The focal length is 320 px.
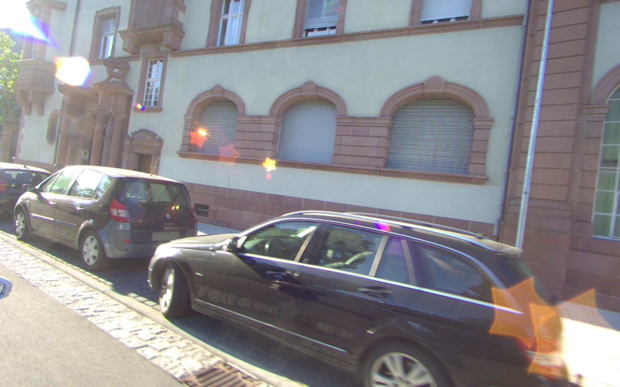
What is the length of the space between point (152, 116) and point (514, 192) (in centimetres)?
1387

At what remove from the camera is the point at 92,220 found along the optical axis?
16.5ft

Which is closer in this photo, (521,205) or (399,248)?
(399,248)

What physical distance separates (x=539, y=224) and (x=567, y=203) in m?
0.73

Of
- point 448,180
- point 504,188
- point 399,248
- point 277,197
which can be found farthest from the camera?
point 277,197

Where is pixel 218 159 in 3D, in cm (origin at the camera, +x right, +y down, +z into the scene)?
(-355, -158, 1223)

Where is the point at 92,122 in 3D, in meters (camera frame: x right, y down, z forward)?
(-10.94, -3.83, 15.93)

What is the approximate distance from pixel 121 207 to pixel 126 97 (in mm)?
11983

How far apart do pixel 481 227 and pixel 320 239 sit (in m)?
7.00

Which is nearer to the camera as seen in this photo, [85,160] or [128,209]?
[128,209]

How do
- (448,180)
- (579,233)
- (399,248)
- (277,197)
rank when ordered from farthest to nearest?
(277,197) > (448,180) > (579,233) > (399,248)

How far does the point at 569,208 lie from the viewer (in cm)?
701

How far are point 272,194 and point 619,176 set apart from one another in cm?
923

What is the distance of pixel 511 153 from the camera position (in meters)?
8.11

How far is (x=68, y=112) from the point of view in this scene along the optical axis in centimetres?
1557

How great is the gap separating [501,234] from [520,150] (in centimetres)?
204

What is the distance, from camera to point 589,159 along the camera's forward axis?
707 centimetres

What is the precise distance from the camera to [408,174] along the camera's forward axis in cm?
924

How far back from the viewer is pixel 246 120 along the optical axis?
1175cm

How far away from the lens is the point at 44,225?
582cm

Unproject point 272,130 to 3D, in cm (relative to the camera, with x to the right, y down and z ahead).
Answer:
(-139, -244, 1127)

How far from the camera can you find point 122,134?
1505cm

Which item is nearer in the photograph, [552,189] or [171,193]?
[171,193]
